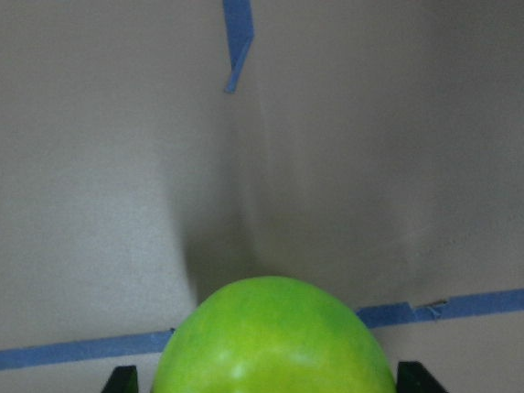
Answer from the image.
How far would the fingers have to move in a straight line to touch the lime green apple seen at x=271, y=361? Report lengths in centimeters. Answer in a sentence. From the end effector fingertips to the lime green apple seen at x=271, y=361 it is 3.0 cm.
